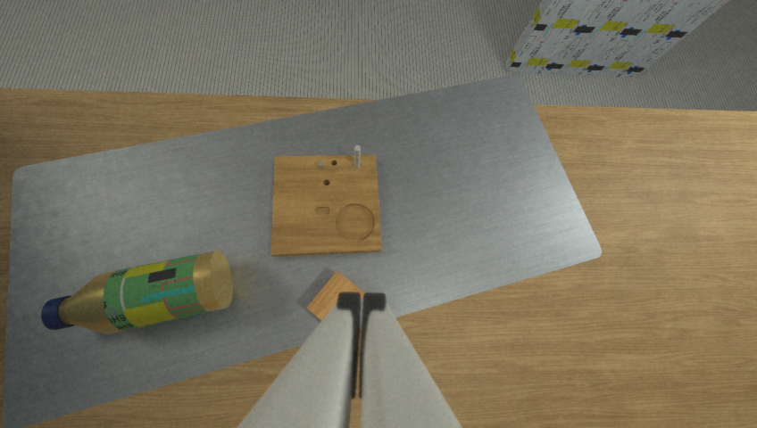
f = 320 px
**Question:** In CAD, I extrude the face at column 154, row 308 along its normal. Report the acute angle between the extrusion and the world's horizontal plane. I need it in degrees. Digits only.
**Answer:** 50

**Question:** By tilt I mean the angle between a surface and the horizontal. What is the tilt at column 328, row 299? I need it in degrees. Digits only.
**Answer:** 0

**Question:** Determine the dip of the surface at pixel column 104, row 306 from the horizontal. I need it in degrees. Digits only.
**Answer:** 15

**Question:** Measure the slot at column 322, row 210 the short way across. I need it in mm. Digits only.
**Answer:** 10

